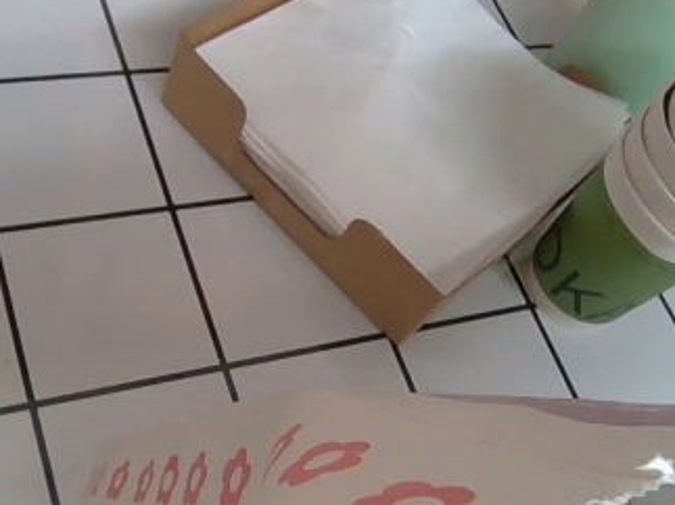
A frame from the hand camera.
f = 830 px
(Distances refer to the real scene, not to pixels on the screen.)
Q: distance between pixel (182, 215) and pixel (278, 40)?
Roughly 11.9 cm in a straight line.

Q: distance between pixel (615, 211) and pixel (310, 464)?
Roughly 36.0 cm in a straight line.

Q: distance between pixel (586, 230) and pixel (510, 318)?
Roughly 7.1 cm in a straight line.

